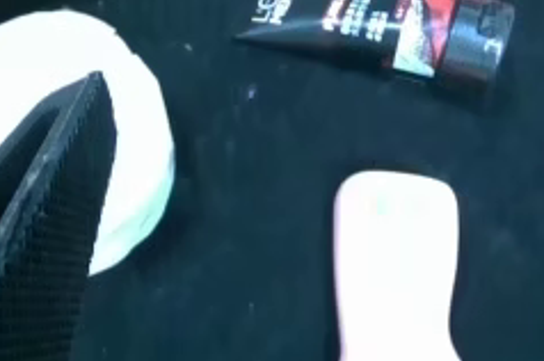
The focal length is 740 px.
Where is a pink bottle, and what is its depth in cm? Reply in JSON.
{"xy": [396, 300], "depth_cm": 29.6}
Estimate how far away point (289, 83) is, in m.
0.356
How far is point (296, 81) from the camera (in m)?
0.357
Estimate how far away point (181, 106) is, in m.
0.336
